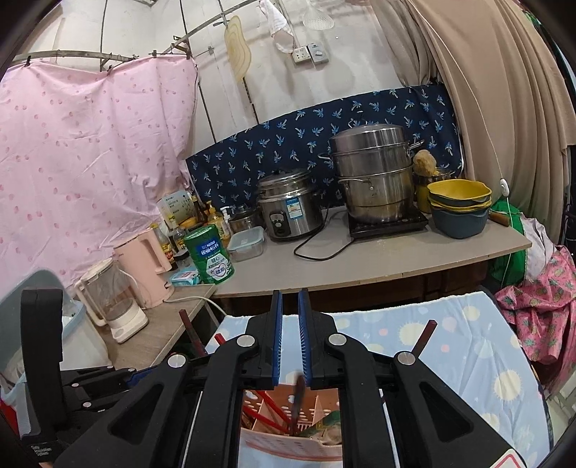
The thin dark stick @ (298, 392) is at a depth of 21.0 cm.
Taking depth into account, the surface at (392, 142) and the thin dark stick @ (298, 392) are 68.5 cm apart.
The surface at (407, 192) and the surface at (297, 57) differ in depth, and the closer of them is the surface at (407, 192).
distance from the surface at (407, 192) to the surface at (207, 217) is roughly 92.5 cm
